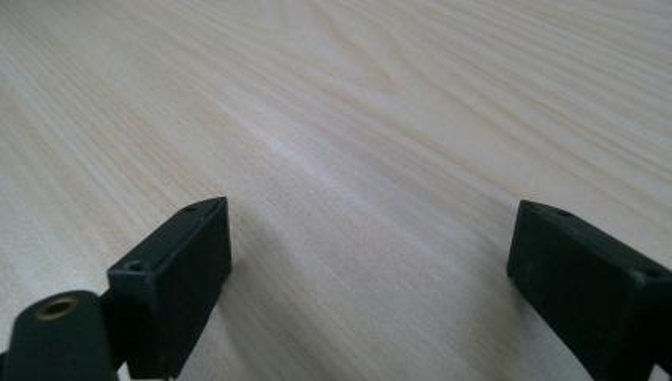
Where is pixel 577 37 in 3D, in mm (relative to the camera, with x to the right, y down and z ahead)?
(106, -67, 150)

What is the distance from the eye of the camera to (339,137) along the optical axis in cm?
12.5

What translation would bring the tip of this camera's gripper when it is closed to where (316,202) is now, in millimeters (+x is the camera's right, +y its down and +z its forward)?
(-15, -3, 0)

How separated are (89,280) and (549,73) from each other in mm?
181

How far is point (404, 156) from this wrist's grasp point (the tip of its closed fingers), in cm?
2.6

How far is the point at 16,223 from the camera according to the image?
109 millimetres

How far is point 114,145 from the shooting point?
0.405 feet

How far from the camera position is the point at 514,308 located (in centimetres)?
9.7

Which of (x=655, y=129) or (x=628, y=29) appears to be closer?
(x=655, y=129)

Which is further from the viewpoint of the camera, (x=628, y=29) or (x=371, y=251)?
(x=628, y=29)

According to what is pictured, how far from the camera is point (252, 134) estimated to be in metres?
0.13

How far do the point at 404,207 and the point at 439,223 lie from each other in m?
0.01

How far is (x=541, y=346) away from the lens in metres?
0.09

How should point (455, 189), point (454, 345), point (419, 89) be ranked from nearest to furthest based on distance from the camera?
point (454, 345) < point (455, 189) < point (419, 89)

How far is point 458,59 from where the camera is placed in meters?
0.14

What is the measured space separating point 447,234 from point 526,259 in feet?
0.09

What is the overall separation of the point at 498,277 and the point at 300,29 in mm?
127

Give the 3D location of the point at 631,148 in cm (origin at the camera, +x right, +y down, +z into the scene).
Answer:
(10.6, -1.5, 12.2)

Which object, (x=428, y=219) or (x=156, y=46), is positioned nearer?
(x=428, y=219)

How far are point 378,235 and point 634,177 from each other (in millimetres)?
91

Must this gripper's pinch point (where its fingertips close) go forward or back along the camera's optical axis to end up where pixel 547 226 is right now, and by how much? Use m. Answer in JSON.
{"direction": "back", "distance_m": 0.037}

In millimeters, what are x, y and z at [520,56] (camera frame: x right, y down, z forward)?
(78, -57, 145)

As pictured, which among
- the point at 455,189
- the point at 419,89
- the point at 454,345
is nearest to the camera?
the point at 454,345

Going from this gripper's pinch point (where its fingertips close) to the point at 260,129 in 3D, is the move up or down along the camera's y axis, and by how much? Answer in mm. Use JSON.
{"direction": "up", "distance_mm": 29}

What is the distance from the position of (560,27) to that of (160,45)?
0.580 ft

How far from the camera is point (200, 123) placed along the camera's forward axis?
0.13 m

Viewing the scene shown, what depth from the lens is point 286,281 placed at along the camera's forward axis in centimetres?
10.0
